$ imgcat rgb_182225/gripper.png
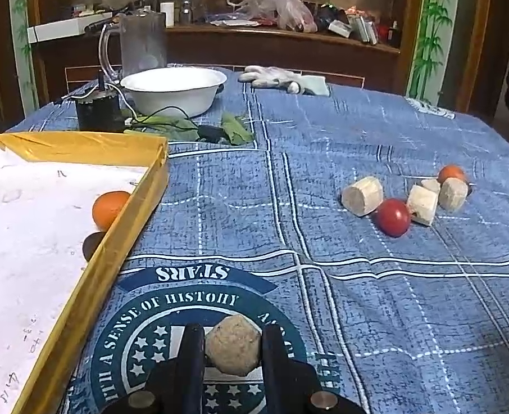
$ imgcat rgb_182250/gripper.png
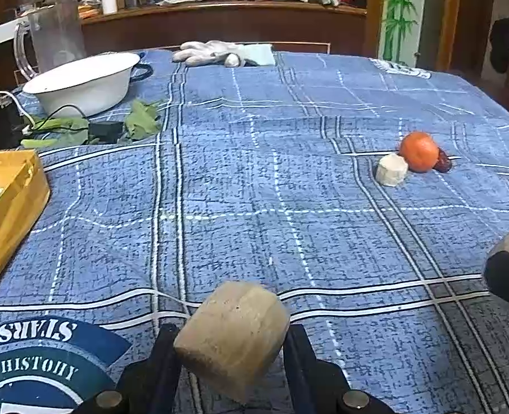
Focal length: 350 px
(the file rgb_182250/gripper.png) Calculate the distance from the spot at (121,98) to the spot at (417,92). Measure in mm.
417
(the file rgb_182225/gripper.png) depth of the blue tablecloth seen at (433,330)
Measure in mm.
199
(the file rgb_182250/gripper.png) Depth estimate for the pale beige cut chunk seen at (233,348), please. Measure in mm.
93
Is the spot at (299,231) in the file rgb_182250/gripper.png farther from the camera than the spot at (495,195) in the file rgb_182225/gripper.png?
no
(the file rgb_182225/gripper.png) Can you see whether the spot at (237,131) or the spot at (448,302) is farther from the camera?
spot at (237,131)
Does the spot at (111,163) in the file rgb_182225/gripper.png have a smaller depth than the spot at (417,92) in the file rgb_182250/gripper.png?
yes
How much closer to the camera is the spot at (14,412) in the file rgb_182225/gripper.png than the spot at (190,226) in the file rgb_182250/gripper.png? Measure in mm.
122
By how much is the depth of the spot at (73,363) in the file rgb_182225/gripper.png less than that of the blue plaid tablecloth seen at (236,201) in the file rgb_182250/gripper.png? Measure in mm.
88
